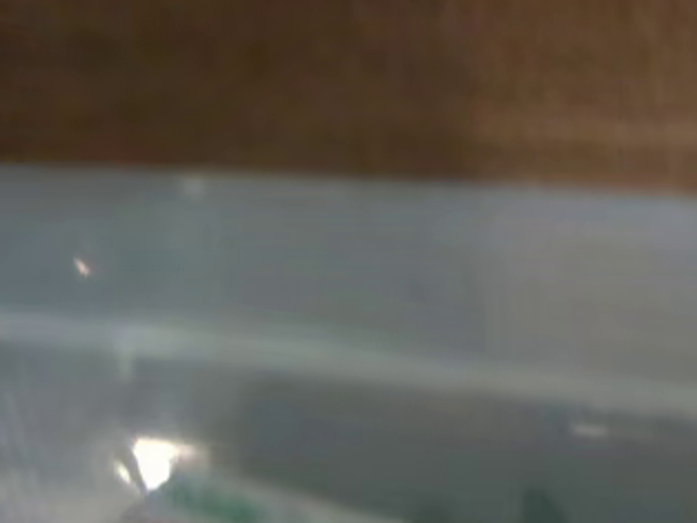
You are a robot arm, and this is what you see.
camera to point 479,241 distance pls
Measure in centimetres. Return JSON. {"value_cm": 10.7}
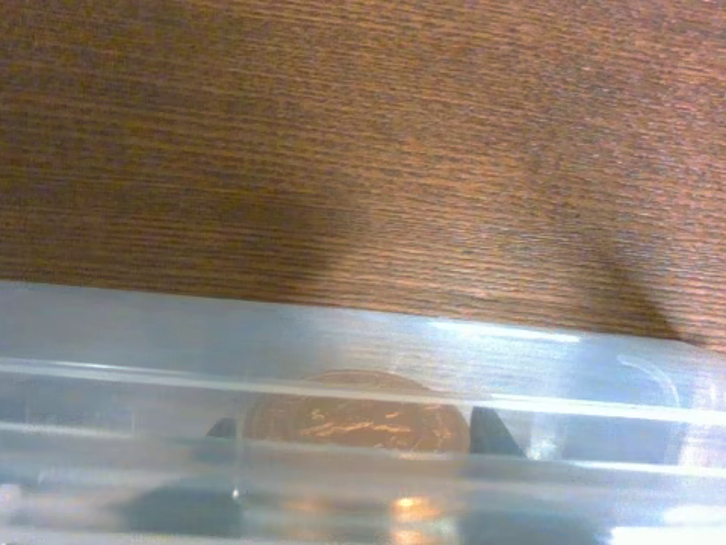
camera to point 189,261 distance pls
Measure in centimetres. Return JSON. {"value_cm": 12.9}
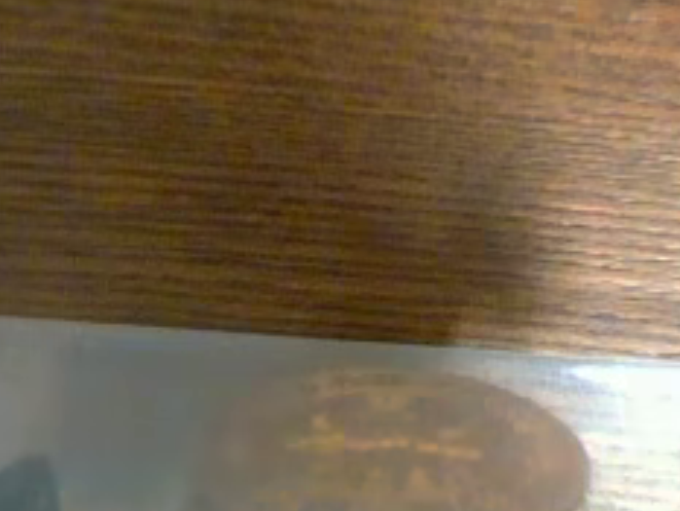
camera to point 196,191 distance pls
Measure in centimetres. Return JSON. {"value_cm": 11.3}
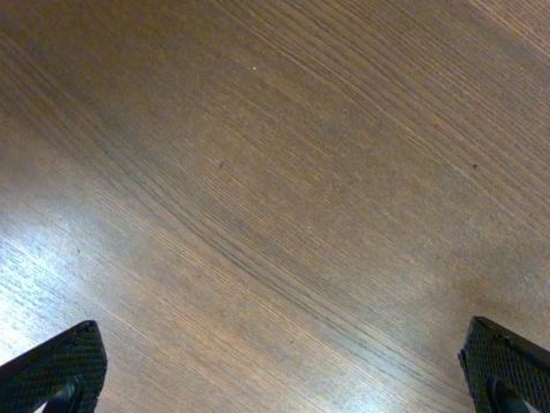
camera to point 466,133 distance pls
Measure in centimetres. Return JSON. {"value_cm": 27.8}
